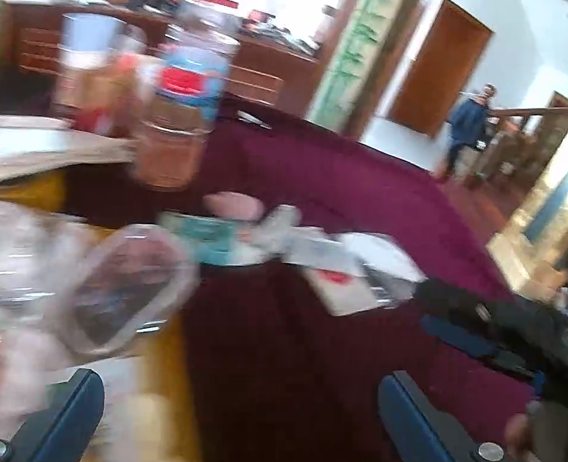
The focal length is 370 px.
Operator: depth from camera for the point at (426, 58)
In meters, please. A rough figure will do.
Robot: 4.19
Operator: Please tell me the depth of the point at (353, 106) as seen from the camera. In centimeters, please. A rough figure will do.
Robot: 147
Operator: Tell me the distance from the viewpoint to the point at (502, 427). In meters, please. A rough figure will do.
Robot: 0.33
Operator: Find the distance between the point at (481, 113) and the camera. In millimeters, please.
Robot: 2761
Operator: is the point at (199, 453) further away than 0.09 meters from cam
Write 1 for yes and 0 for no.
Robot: 1
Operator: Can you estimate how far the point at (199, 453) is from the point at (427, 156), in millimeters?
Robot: 4384
